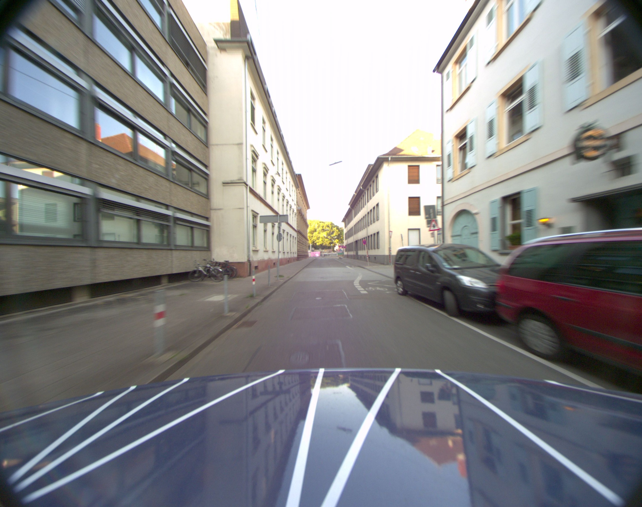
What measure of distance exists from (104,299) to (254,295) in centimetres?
473

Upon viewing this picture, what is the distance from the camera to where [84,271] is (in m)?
6.39

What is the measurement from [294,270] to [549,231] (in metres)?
17.4

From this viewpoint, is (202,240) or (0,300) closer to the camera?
(0,300)

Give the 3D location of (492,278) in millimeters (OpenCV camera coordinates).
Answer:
(3836, 495, 5070)

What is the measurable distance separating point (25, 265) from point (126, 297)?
3263 mm

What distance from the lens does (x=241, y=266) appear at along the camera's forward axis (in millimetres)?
13548

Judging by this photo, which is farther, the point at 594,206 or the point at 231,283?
the point at 231,283

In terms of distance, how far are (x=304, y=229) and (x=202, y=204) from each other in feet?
148

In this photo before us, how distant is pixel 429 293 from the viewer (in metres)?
6.03

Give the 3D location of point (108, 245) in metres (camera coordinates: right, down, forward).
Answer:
(-6.76, -0.34, 7.13)

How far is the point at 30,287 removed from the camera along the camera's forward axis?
5.20 meters

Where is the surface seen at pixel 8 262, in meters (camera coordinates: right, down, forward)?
(-6.74, 0.14, 4.83)

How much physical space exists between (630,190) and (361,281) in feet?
31.6

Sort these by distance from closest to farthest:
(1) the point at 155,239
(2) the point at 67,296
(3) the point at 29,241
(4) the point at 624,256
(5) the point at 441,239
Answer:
(4) the point at 624,256 → (3) the point at 29,241 → (2) the point at 67,296 → (5) the point at 441,239 → (1) the point at 155,239

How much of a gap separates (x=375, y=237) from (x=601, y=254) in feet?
91.0

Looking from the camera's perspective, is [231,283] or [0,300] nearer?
[0,300]

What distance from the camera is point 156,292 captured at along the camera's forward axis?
30.1ft

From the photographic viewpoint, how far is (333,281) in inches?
528

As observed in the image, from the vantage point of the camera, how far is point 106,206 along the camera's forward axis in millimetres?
7014

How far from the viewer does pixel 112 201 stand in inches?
279

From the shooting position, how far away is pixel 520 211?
8.26 metres

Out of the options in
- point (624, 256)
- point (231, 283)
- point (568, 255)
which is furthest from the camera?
point (231, 283)
